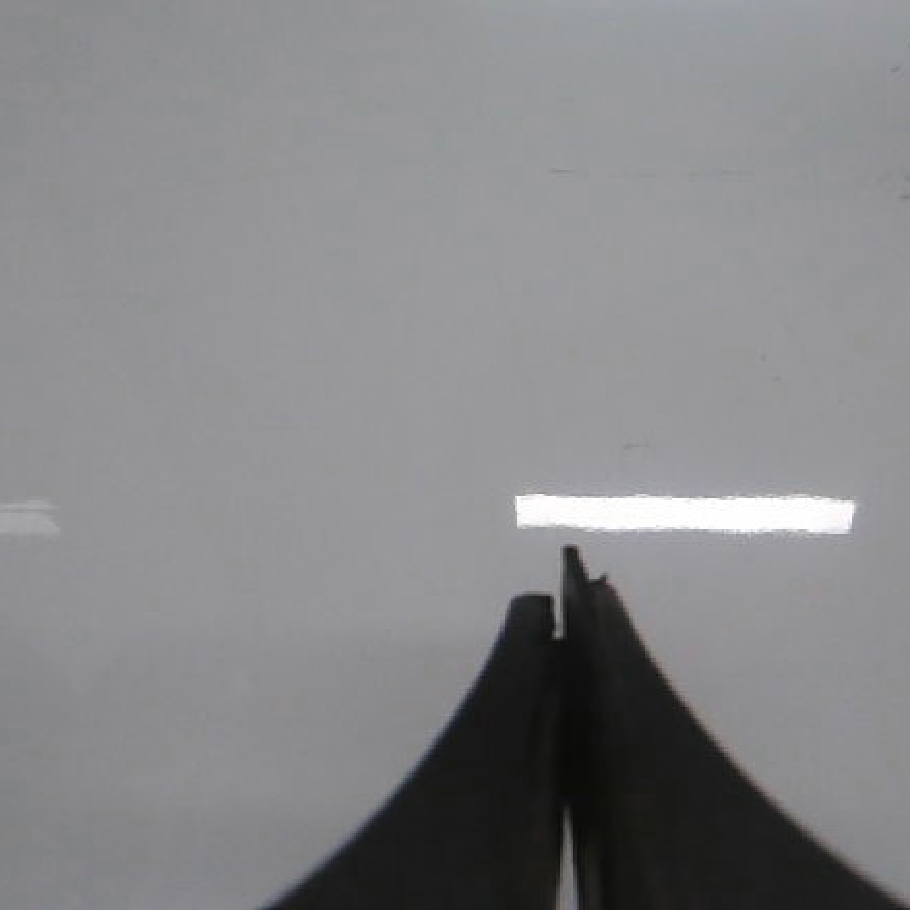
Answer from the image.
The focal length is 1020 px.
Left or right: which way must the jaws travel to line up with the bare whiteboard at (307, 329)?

left

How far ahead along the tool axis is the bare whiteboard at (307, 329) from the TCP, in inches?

9 in

